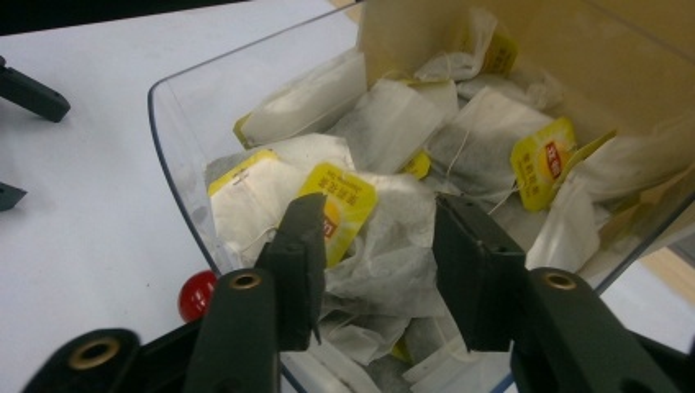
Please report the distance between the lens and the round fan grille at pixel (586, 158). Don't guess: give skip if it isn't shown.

skip

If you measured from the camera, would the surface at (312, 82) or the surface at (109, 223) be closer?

The surface at (312, 82) is the nearer one.

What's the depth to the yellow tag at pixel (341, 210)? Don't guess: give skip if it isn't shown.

I'd say 11.9 cm.

